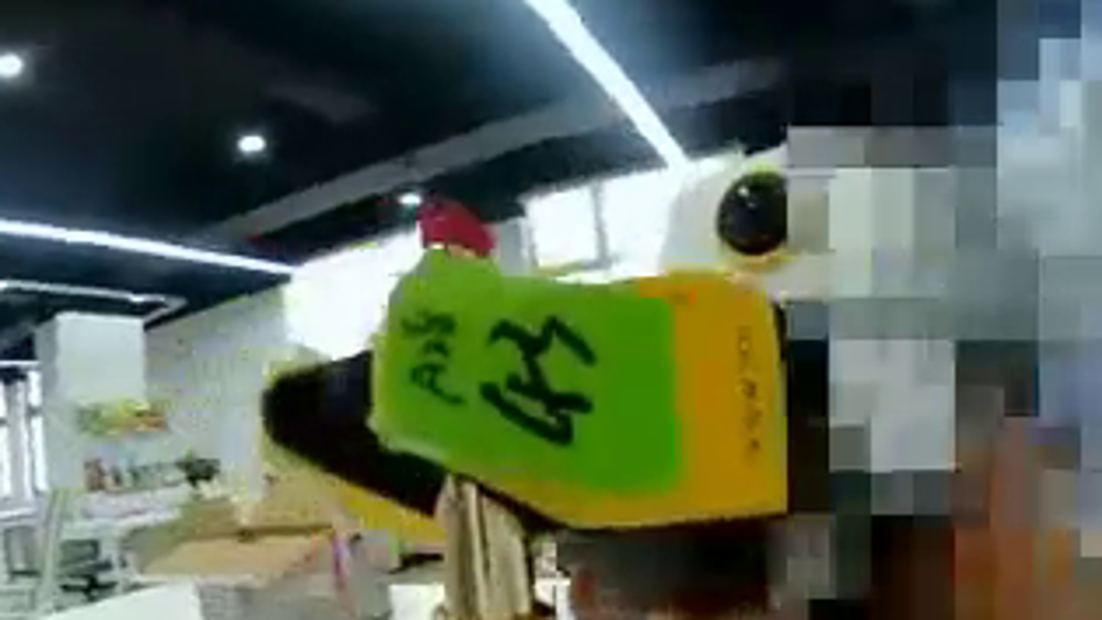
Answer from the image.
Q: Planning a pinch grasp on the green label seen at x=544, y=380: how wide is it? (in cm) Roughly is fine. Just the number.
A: 2
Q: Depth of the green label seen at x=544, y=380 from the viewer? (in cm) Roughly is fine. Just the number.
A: 8
